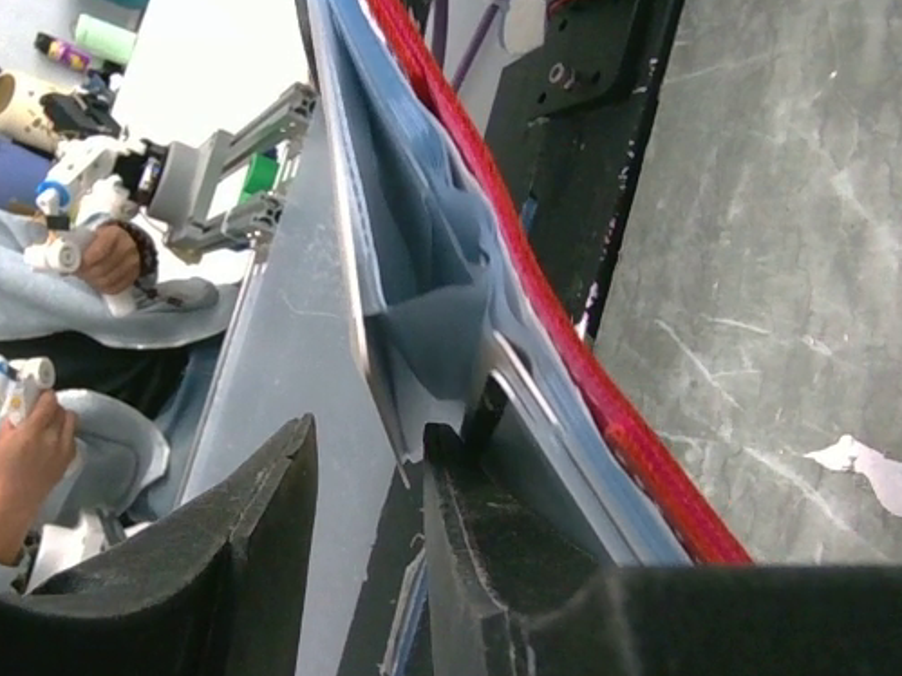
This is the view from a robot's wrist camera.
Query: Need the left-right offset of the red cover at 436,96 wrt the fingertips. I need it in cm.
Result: right 1.2 cm
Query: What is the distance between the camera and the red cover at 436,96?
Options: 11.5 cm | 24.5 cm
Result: 11.5 cm
